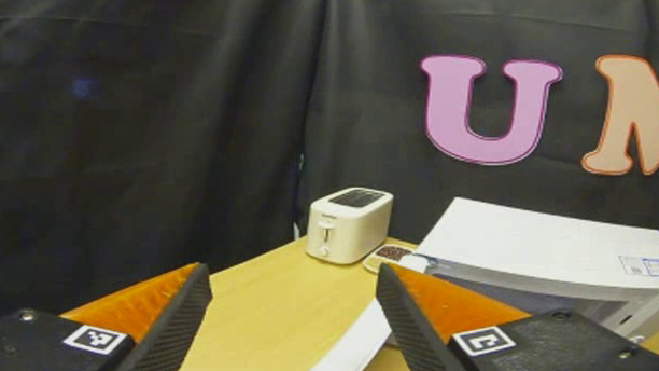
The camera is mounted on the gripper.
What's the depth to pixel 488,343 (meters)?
0.079 m.
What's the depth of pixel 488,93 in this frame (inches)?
Depth: 25.4 in.
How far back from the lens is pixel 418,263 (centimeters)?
Estimated at 34.6 cm.
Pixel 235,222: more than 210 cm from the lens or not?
No.
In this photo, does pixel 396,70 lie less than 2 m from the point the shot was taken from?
Yes.
